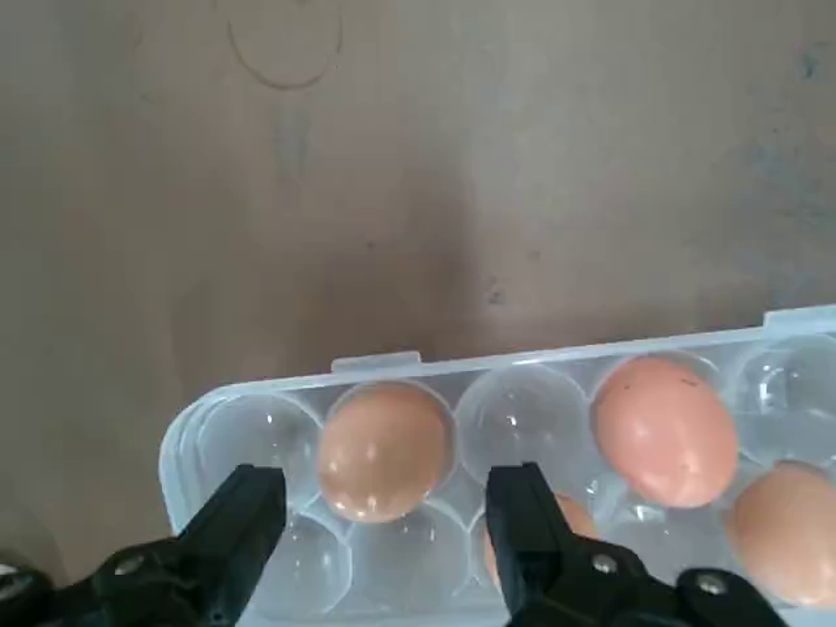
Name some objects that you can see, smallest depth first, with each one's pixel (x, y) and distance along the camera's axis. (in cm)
- brown egg: [387, 447]; 15.7 cm
- brown egg: [657, 423]; 15.8 cm
- brown egg: [781, 528]; 16.8 cm
- clear plastic egg carton: [777, 378]; 18.4 cm

